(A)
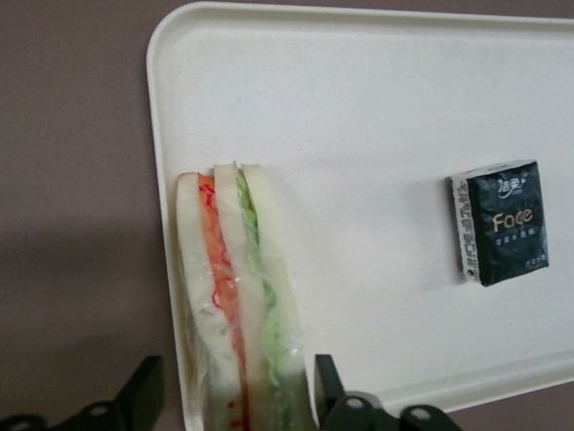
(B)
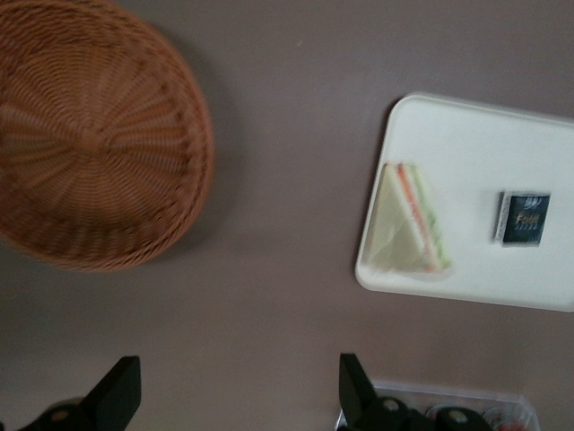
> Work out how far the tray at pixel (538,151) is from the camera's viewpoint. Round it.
Roughly 47 cm from the viewpoint.
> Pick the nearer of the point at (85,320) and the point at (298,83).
The point at (298,83) is the nearer one.
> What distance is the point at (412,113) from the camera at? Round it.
I'd estimate 44 cm.
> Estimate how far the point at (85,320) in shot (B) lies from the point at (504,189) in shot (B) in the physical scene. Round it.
They're about 61 cm apart.
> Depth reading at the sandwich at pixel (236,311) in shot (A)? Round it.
It's about 14 cm away.
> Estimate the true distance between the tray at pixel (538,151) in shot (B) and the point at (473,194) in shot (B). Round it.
Around 10 cm.
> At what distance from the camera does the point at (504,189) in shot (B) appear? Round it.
Its depth is about 48 cm.
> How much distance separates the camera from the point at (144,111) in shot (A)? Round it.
The camera is 21 cm from the point at (144,111) in shot (A).
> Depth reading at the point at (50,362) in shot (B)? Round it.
50 cm from the camera.
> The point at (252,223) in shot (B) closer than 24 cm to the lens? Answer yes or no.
no
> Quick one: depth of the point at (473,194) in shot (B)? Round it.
About 48 cm.
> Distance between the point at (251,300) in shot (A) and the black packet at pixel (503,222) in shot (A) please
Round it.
I'd say 18 cm.
